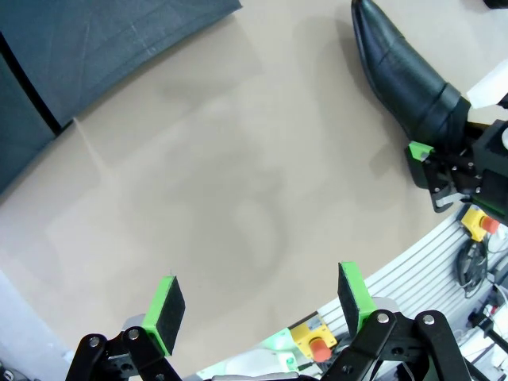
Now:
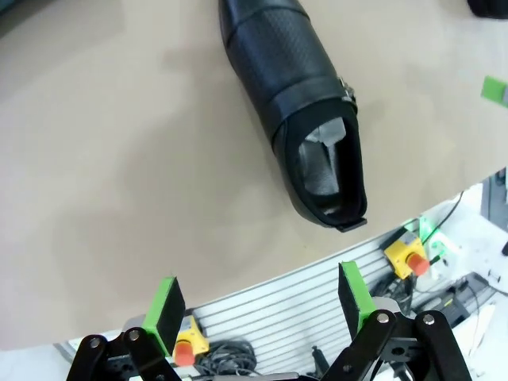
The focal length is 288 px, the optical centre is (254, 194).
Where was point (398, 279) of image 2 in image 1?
[475, 243]
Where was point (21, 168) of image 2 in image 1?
[181, 205]
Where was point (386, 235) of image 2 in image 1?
[460, 207]
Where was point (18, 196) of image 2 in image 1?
[178, 232]
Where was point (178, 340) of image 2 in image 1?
[314, 337]
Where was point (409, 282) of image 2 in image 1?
[483, 246]
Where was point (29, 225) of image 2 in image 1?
[191, 256]
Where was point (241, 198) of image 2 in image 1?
[373, 193]
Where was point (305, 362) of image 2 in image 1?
hidden
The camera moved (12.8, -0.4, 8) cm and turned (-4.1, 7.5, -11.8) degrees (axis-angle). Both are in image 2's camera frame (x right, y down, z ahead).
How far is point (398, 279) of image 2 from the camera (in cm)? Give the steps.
In image 1: (475, 243)
Lens distortion: too large to triangulate
Estimated depth ≈ 60.1 cm
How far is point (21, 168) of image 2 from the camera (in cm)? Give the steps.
In image 1: (181, 205)
Lens distortion: too large to triangulate
Estimated depth ≈ 24.4 cm
